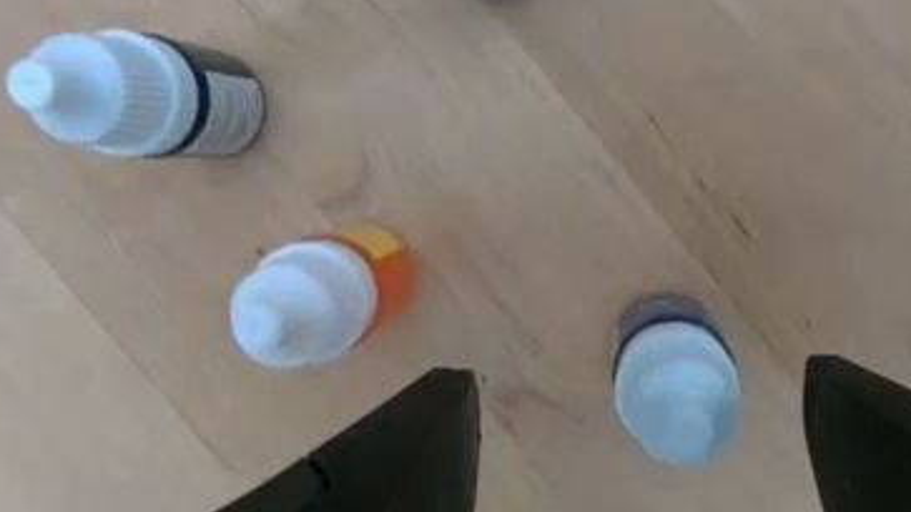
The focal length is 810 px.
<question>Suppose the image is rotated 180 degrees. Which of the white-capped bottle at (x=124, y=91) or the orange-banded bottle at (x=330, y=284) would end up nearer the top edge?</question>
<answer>The orange-banded bottle</answer>
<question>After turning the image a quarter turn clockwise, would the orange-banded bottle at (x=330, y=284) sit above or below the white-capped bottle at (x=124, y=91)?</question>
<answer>Below</answer>
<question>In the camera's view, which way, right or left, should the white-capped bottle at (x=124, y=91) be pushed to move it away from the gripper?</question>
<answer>Left</answer>
